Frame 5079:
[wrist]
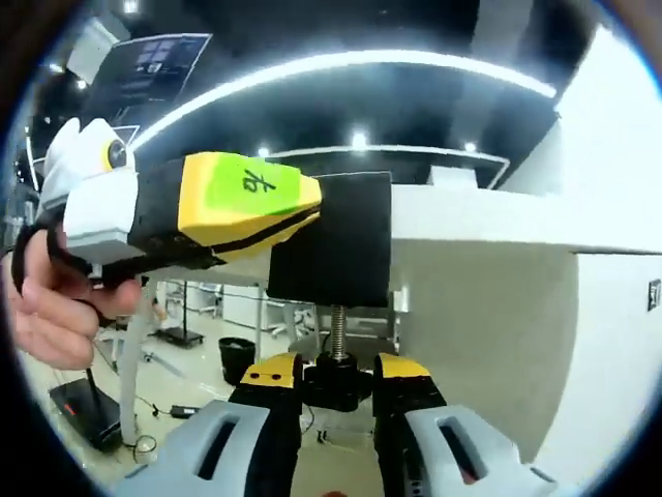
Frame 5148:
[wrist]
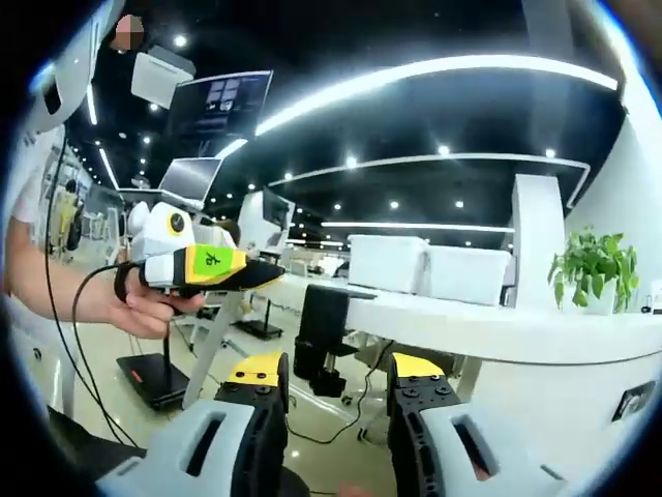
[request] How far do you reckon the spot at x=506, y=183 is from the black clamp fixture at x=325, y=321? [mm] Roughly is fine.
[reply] 4320 millimeters
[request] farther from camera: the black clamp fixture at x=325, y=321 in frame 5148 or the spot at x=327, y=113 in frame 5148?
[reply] the spot at x=327, y=113 in frame 5148
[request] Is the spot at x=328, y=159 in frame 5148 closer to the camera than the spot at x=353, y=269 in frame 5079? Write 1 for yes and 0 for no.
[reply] 0
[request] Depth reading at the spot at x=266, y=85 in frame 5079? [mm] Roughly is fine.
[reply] 2003 millimeters
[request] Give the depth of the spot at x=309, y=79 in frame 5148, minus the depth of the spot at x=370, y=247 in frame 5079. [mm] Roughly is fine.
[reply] 1944 millimeters
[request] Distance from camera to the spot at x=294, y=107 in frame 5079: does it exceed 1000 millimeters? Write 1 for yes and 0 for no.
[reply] 1
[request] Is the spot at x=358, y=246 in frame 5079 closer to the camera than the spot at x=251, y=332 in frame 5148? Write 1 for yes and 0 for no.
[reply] 1
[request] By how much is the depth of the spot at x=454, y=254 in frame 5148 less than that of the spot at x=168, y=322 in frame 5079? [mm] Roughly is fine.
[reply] 509 millimeters
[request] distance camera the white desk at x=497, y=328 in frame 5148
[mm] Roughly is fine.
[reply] 106 millimeters
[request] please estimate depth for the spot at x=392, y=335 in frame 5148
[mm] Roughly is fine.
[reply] 147 millimeters
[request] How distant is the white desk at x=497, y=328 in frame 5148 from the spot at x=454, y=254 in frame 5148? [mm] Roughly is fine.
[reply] 905 millimeters
